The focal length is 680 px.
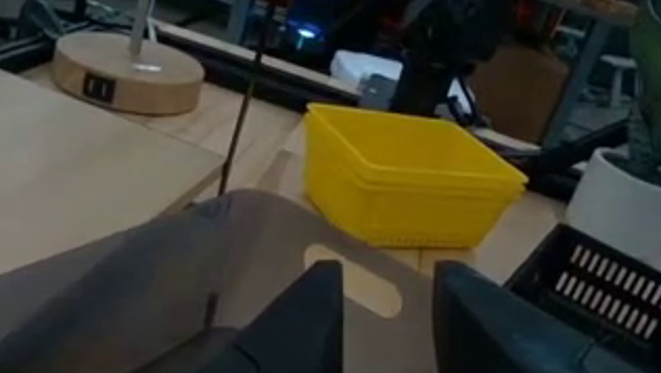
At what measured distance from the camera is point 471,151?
0.593 metres

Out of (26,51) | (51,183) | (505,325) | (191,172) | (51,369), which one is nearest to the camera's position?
(505,325)

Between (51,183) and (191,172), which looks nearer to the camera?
(51,183)

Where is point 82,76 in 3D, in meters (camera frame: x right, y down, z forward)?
(-0.219, -0.097, 0.597)

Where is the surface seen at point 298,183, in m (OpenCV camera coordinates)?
(-0.028, -0.003, 0.592)

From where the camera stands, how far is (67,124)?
0.470 metres

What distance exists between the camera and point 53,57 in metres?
0.617

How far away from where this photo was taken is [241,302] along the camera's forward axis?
0.365 m

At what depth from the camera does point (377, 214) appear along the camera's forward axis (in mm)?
493

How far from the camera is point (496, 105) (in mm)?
2557

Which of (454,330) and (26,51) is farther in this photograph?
(26,51)

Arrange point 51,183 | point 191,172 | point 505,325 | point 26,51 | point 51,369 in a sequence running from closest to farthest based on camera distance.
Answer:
1. point 505,325
2. point 51,369
3. point 51,183
4. point 191,172
5. point 26,51

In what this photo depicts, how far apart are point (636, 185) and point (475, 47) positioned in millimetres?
205

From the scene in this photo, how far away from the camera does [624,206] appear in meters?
0.661

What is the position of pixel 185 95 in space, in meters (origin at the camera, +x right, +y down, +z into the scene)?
(-0.137, -0.086, 0.638)

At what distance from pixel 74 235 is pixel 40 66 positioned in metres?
0.344

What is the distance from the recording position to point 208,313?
1.159 feet

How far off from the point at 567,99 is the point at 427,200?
2.157 m

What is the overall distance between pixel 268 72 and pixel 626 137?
0.411 m

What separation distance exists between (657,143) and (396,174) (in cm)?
33.8

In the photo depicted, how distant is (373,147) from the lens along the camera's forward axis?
0.582m

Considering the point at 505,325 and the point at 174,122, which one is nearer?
the point at 505,325

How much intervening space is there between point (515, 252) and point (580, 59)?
2.039 metres
